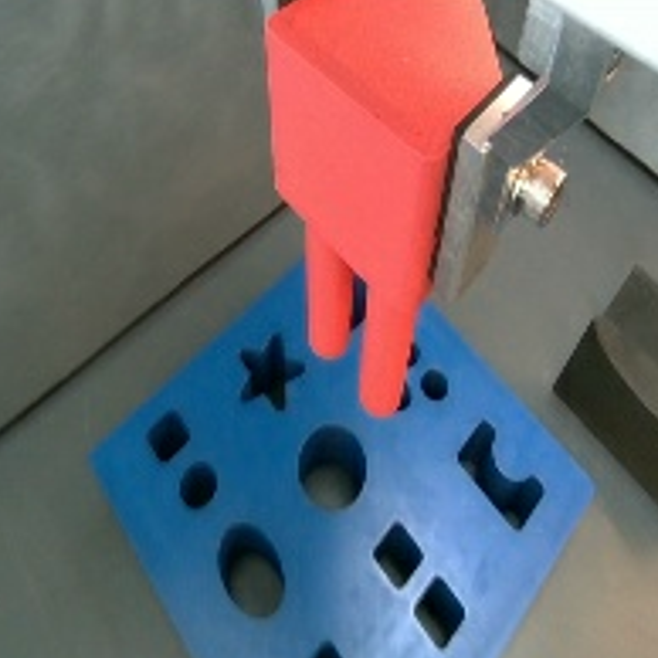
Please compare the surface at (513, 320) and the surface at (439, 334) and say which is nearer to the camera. It looks like the surface at (439, 334) is nearer.
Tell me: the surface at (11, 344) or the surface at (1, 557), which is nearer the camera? The nearer one is the surface at (1, 557).
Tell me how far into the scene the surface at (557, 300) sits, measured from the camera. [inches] The surface at (557, 300) sits about 17.9 in away.
